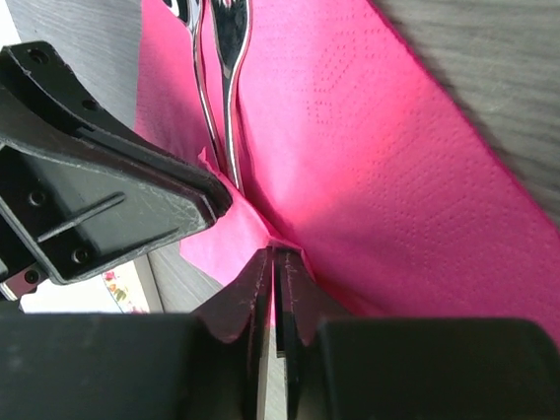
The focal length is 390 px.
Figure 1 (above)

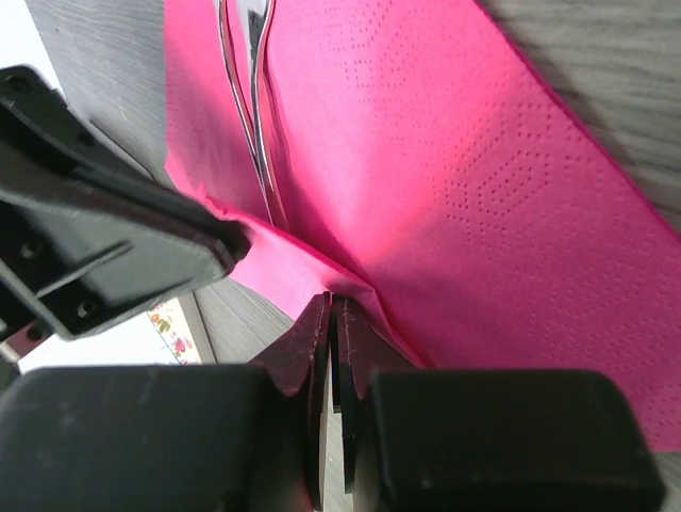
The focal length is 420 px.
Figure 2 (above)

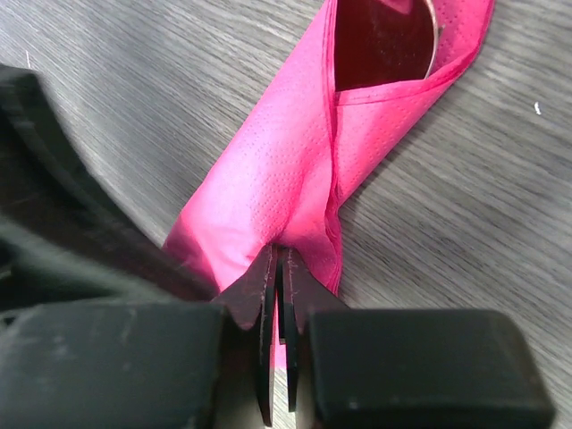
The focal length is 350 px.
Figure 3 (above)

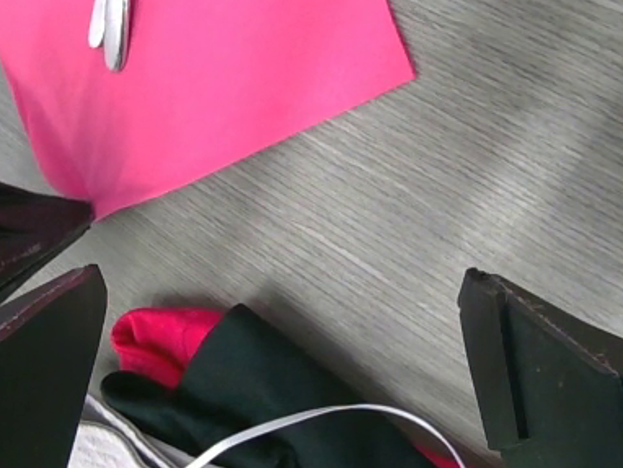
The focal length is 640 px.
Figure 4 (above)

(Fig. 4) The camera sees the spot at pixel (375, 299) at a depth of 25.4 cm.
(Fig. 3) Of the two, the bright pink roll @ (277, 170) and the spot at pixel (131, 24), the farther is the spot at pixel (131, 24).
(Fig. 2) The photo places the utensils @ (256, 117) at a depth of 13.6 cm.
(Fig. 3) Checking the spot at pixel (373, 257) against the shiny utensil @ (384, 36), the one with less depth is the shiny utensil @ (384, 36).
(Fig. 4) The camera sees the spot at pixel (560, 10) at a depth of 19.4 cm.
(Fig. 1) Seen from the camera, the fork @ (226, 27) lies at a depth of 12.3 cm.
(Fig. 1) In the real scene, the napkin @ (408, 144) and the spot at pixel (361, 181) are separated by 1.9 cm, point to point.
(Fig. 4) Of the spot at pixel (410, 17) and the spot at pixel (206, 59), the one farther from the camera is the spot at pixel (206, 59).
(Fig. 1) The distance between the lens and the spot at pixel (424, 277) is 10.1 cm.
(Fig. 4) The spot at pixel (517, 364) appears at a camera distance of 12.0 cm.
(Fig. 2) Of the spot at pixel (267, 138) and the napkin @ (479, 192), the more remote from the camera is the spot at pixel (267, 138).
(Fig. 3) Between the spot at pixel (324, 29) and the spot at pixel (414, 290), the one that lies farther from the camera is the spot at pixel (414, 290).
